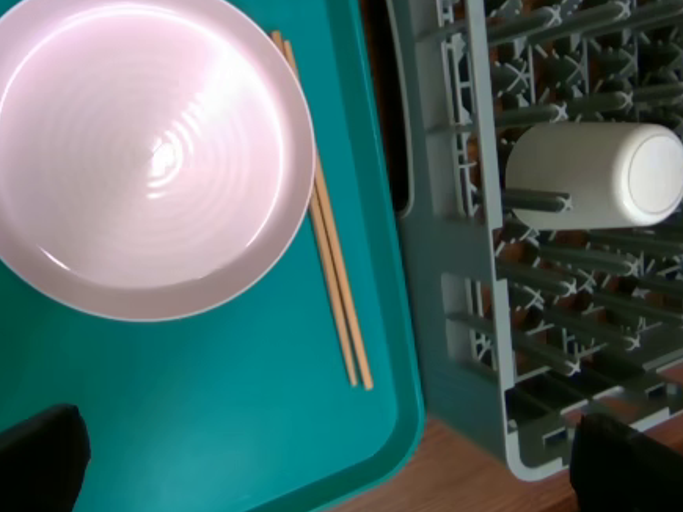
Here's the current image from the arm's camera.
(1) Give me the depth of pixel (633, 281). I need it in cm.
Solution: Estimated at 45 centimetres.
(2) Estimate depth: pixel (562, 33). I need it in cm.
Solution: 34 centimetres, roughly.
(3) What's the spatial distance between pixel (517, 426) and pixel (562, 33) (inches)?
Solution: approx 10 inches
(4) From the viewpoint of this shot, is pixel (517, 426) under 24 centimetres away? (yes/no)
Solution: No.
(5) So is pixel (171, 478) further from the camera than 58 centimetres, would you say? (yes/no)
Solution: No.
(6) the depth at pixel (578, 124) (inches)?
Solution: 13 inches from the camera.
